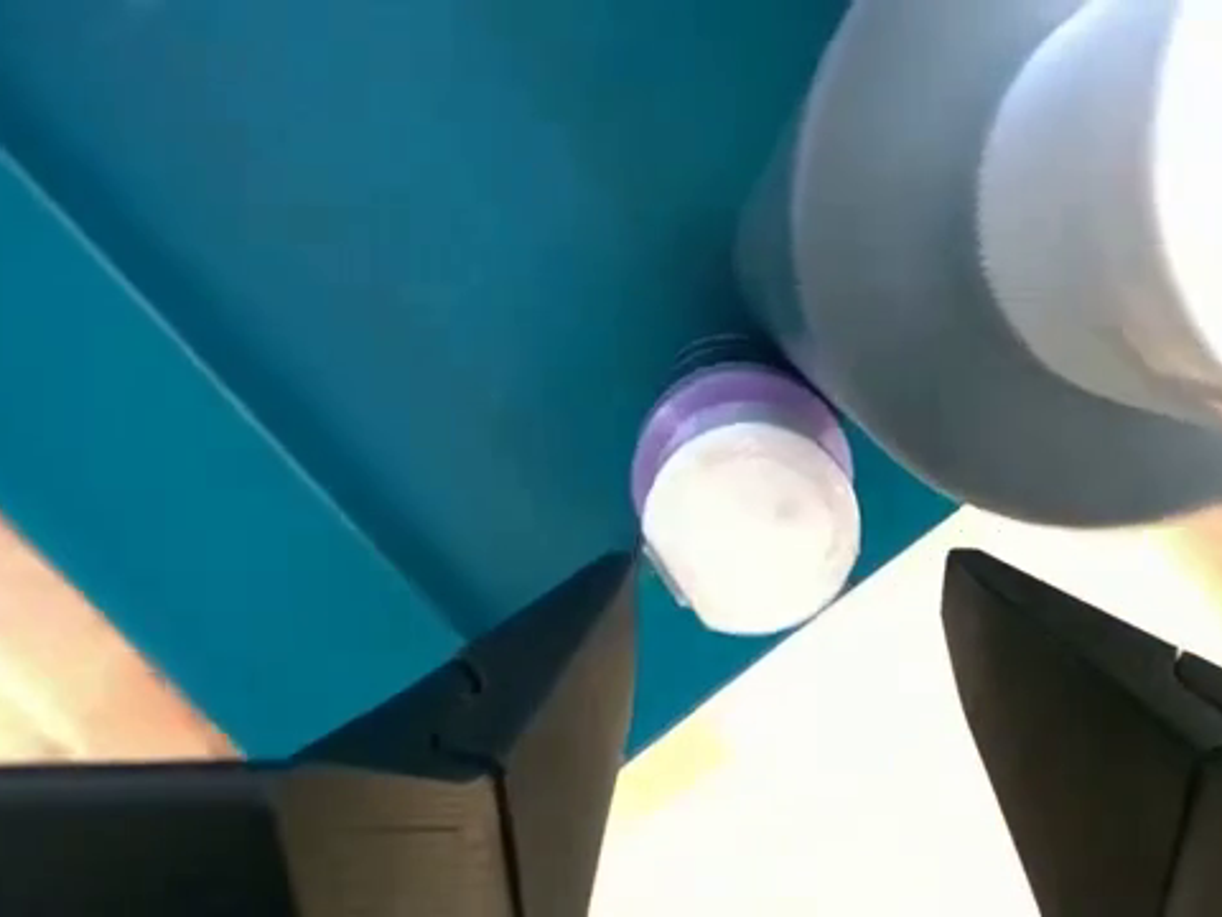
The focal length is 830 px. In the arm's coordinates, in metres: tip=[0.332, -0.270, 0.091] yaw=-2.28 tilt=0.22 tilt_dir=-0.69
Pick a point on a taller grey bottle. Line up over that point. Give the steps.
Taller grey bottle: pixel (1042, 284)
Spot straight below the gripper: (811, 593)
Gap right in the image ≈ 0.007 m
Gap up in the image ≈ 0.036 m
Image right, in the arm's axes = (cos(yaw), sin(yaw)) = (cos(-2.28), sin(-2.28)) = (-0.651, -0.759)
Image up, in the arm's axes = (-sin(yaw), cos(yaw)) = (0.759, -0.651)
Move = gap right × image right + gap up × image up = 0.007 × (-0.651, -0.759) + 0.036 × (0.759, -0.651) = (0.023, -0.029) m
Target = tip + move = (0.332, -0.270) + (0.023, -0.029) = (0.355, -0.299) m
Length of the move = √(0.023² + (-0.029)²) = 0.037 m
Already lined up (within 0.02 m)? 0.037 ≥ 0.02, so no
